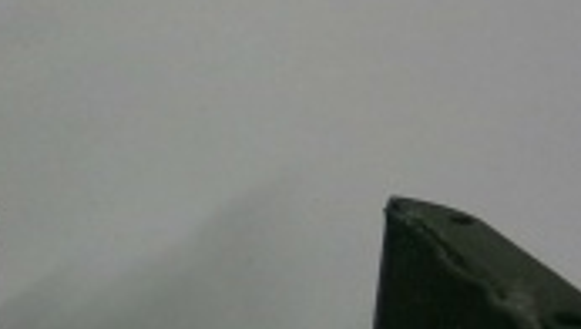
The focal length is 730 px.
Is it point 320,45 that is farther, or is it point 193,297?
point 320,45

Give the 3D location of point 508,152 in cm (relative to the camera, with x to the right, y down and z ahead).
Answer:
(4.9, -0.2, 18.6)

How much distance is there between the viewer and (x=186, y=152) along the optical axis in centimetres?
15.2

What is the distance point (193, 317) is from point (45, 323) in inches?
1.11

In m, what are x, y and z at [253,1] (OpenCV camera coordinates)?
(-0.009, -0.038, 0.177)

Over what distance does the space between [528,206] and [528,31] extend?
0.169 ft

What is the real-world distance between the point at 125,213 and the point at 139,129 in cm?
1.9

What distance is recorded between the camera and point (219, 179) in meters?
0.152

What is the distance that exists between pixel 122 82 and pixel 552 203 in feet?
0.338

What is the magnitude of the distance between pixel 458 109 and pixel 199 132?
66 mm

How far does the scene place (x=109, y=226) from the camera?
0.455 ft

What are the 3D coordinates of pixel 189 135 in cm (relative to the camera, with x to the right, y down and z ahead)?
(-2.2, -0.6, 15.4)

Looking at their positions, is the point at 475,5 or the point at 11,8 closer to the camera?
the point at 11,8

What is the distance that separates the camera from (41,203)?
135 millimetres

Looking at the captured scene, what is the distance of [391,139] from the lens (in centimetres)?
17.5

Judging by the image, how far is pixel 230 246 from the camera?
5.79 inches

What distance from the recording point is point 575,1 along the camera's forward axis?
0.722 ft

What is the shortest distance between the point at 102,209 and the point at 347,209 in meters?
0.053

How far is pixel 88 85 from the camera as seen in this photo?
150 mm

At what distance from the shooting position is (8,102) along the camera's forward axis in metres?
0.141
